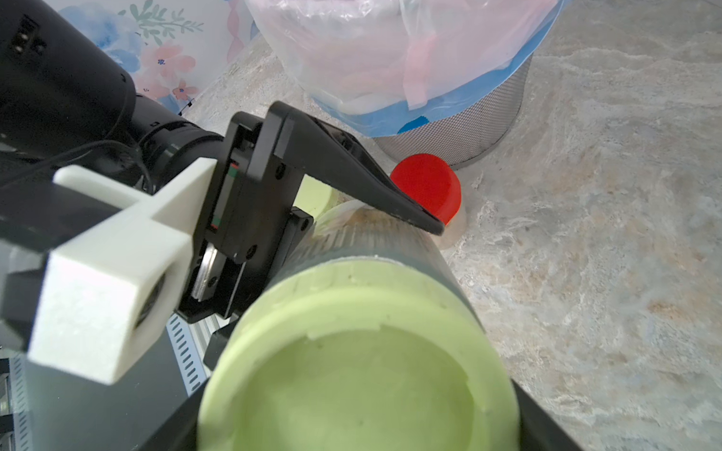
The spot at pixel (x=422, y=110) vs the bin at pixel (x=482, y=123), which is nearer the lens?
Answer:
spot at pixel (x=422, y=110)
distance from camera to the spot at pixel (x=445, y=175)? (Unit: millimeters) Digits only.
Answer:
299
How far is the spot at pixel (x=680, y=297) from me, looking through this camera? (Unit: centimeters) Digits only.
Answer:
31.6
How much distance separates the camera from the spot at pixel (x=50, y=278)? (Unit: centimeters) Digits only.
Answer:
7.3
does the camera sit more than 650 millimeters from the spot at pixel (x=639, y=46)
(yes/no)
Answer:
no
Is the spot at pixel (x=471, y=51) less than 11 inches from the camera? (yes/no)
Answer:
yes
